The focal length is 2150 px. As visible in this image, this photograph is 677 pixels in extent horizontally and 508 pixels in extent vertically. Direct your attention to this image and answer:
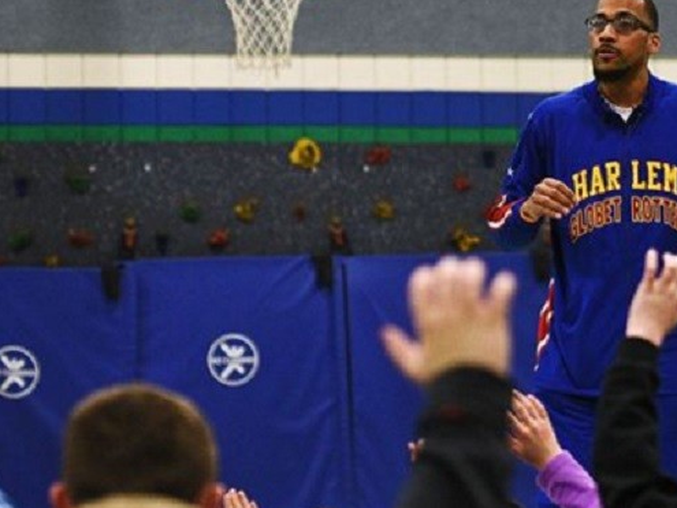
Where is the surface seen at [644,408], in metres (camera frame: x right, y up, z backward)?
(0.52, -0.26, -3.66)

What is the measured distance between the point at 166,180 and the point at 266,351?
1.25 metres

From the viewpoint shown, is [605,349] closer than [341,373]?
Yes

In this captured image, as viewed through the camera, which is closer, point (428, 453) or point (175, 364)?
point (428, 453)

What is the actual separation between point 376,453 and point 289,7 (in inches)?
106

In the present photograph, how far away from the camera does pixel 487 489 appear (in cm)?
280

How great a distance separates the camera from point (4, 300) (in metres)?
12.8

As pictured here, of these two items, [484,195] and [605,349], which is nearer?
[605,349]

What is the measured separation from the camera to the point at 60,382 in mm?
12757

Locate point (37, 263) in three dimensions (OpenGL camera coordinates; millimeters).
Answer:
(-1834, -58, -13115)

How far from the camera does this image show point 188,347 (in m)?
12.9

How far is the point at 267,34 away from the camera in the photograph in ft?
43.2

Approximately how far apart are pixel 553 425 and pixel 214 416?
17.6 feet

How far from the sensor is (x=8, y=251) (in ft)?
42.9

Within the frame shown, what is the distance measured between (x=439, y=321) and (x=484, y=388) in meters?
0.13

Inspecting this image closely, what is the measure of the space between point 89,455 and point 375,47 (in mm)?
10454

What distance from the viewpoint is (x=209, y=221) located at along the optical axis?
523 inches

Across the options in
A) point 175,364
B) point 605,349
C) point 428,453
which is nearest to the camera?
point 428,453

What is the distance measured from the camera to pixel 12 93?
13157 millimetres

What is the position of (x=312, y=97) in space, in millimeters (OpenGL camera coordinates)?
(-162, 973, -13419)

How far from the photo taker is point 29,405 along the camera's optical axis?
12.7 m

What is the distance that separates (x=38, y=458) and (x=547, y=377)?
556 cm

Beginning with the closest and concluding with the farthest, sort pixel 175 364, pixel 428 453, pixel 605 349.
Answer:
pixel 428 453, pixel 605 349, pixel 175 364
